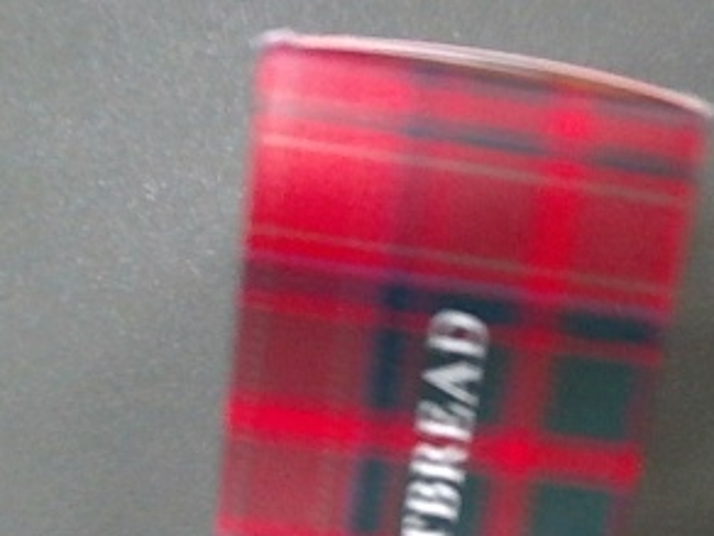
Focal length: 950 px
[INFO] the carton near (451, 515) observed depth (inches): 3.5
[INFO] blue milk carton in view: N
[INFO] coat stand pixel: no coat stand visible
